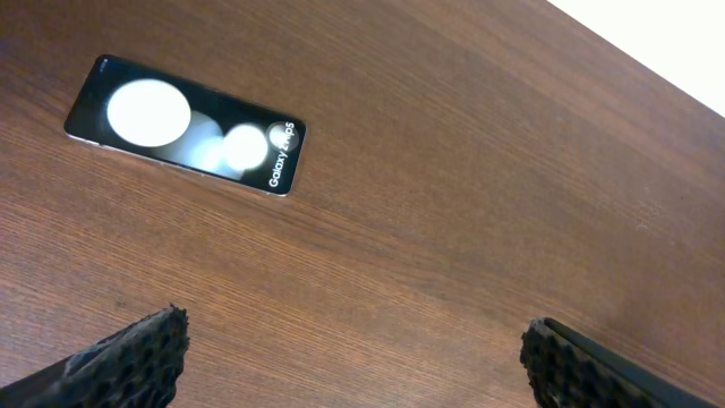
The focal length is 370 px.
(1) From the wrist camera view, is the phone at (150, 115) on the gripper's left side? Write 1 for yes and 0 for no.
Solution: 1
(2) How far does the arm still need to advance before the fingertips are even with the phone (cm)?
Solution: Roughly 21.1 centimetres.
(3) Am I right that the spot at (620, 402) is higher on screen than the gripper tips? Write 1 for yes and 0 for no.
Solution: 0.
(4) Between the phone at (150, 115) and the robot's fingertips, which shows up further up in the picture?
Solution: The phone at (150, 115).
